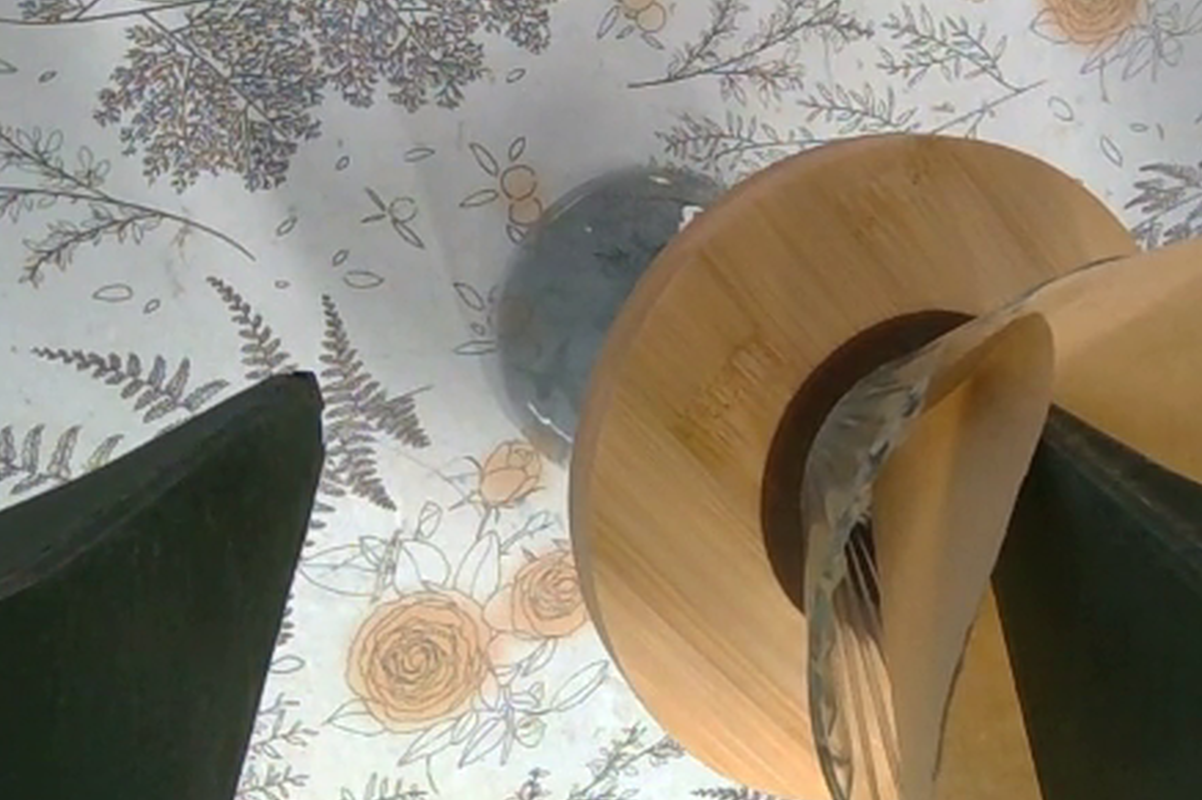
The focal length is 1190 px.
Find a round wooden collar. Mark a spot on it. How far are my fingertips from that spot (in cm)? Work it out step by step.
Where the fingertips would meet: at (645, 395), depth ≈ 14.9 cm
Round wooden collar: at (878, 235), depth ≈ 19.5 cm
Forward = object depth - fingertip depth = 19.5 - 14.9 = 4.6 cm
Right of the fingertips ≈ 3.8 cm
Down from the fingertips ≈ -2.1 cm
Straight-line distance = √(forward² + right² + down²) = √(4.6² + 3.8² + (-2.1)²) = 6.3 cm
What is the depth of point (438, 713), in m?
0.331
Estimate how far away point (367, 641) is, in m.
0.321
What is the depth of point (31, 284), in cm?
28.0
